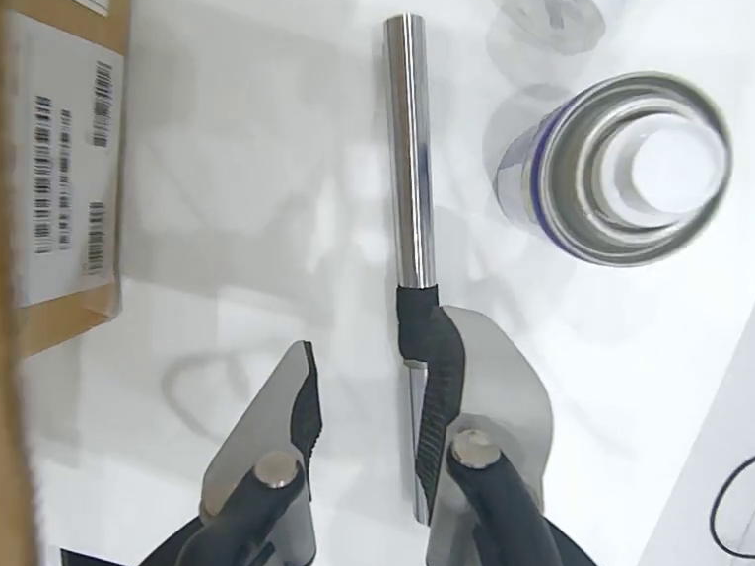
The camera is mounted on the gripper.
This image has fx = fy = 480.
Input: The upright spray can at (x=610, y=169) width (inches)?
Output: around 1.8 in
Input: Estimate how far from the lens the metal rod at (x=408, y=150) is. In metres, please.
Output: around 0.195 m
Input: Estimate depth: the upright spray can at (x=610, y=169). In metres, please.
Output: around 0.098 m
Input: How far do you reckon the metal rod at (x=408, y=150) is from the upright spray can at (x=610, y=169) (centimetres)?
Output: around 11.2 cm
